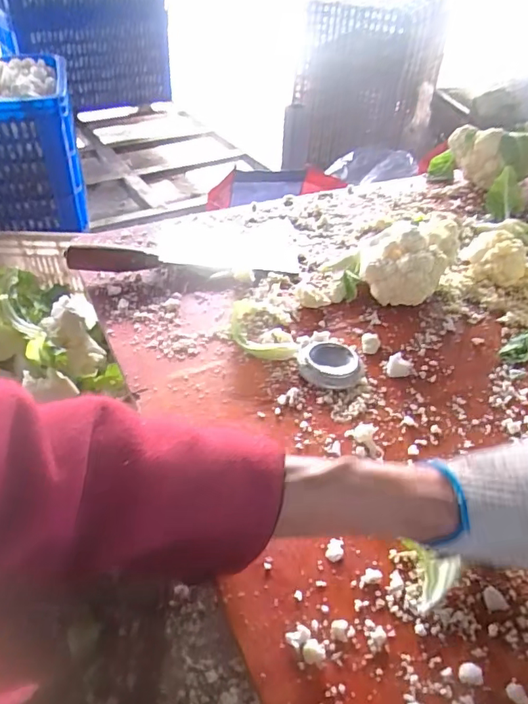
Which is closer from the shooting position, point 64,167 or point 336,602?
point 336,602

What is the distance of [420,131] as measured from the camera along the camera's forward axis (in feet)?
5.03

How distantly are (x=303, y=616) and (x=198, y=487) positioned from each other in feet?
0.38

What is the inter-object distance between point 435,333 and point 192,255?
30.3 centimetres

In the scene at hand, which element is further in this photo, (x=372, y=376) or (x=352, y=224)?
(x=352, y=224)

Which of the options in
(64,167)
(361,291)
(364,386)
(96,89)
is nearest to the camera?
(364,386)

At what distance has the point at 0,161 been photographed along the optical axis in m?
0.95

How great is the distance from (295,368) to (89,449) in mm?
238

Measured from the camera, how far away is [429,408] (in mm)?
450

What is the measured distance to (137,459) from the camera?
272 millimetres

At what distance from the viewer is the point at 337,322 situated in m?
0.54

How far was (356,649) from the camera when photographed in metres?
0.30

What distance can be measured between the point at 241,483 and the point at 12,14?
5.581 ft

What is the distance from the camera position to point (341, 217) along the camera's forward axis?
719 millimetres

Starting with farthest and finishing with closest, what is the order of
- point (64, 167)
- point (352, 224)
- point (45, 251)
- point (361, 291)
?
point (64, 167) → point (45, 251) → point (352, 224) → point (361, 291)

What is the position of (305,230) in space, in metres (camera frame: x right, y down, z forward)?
(0.055, -0.162, 0.688)

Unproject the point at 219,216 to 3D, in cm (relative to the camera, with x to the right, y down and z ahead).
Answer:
(-6.1, -18.4, 70.4)

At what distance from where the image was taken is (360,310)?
21.80 inches

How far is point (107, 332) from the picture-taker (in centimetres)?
51.3

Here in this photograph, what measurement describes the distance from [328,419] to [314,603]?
0.15 metres

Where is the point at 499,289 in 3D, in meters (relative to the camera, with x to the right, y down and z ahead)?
(0.268, -0.071, 0.589)

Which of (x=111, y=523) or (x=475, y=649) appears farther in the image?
(x=475, y=649)

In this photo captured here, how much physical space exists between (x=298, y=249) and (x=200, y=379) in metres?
0.26
